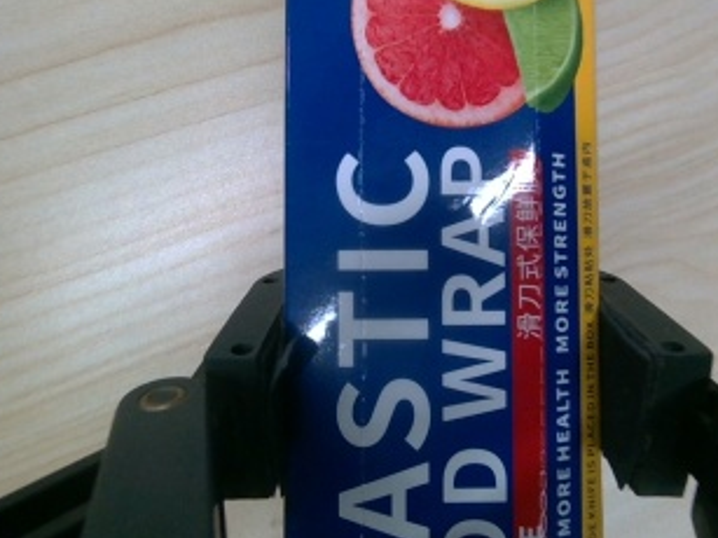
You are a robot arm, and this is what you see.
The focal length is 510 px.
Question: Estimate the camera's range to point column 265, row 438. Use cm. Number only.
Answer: 7.5

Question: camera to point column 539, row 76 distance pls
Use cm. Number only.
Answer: 8.4

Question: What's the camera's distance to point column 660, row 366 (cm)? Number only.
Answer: 6.9

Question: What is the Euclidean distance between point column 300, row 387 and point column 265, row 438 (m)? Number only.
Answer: 0.011

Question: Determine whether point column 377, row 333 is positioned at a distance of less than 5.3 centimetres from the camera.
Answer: No

